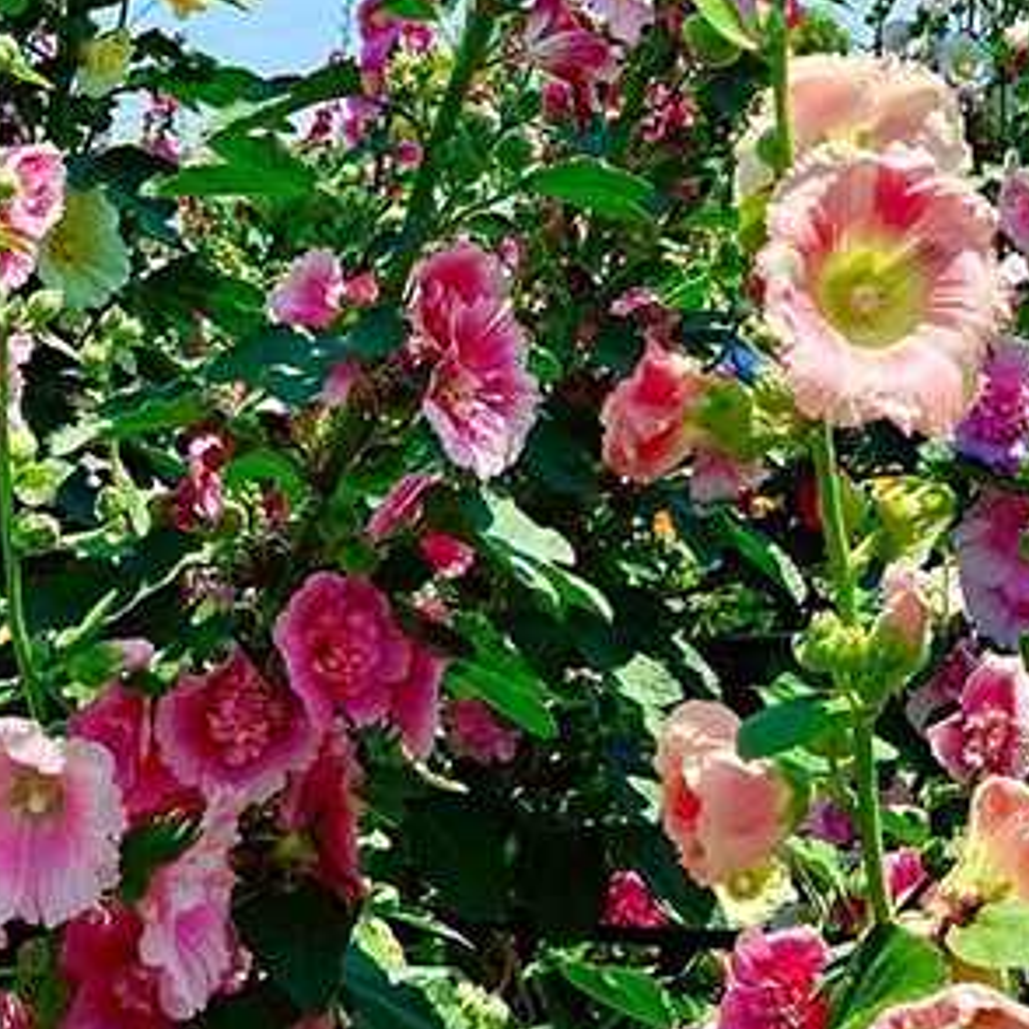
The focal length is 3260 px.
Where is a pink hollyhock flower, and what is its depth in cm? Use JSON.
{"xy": [880, 292], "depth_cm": 104.7}
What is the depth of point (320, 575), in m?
1.347
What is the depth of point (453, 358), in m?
1.341
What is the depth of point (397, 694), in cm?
136.6
